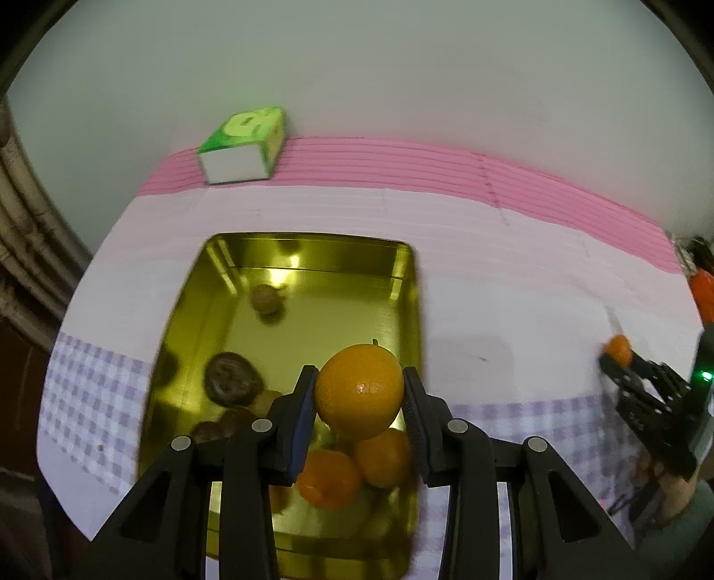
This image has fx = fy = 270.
breadth of the orange seen at (360, 383) - 3.4 centimetres
farther item, the orange seen at (360, 383) vs the dark round fruit seen at (231, 381) - the dark round fruit
